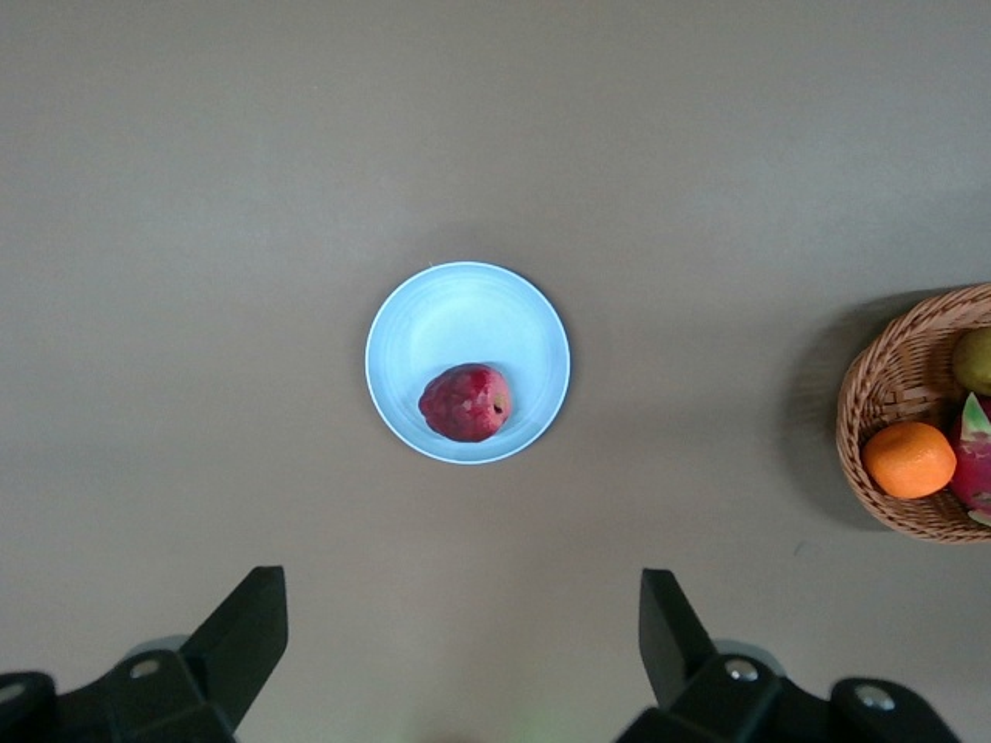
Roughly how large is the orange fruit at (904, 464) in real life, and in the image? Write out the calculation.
True size ≈ 7.3 cm
Endpoints: (881, 488), (939, 430)
Size in the image = sqrt((939 - 881)^2 + (488 - 430)^2) = 82 px
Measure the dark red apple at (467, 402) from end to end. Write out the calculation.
True size ≈ 8.4 cm
Endpoints: (430, 428), (503, 379)
Size in the image = sqrt((503 - 430)^2 + (428 - 379)^2) = 88 px
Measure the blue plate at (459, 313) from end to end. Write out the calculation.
True size ≈ 19.7 cm
Endpoints: (366, 362), (569, 362)
Size in the image = 569 - 366 = 203 px
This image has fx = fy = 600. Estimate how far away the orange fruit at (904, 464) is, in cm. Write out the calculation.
Depth = focal length * true size / size in the image = 600 * 7.3 / 82 = 53.4 cm
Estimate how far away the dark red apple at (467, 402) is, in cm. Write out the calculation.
Depth = focal length * true size / size in the image = 600 * 8.4 / 88 = 57.3 cm
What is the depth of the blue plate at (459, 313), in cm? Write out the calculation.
Depth = focal length * true size / size in the image = 600 * 19.7 / 203 = 58.2 cm
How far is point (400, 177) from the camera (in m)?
0.572
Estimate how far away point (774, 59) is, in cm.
54.9
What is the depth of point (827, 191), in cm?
57.0
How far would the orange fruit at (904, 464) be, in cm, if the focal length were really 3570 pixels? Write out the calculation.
Depth = focal length * true size / size in the image = 3570 * 7.3 / 82 = 317.8 cm
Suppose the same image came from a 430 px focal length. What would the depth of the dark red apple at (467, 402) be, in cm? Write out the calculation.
Depth = focal length * true size / size in the image = 430 * 8.4 / 88 = 41.0 cm
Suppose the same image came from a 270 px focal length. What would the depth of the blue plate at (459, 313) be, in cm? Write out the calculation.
Depth = focal length * true size / size in the image = 270 * 19.7 / 203 = 26.2 cm
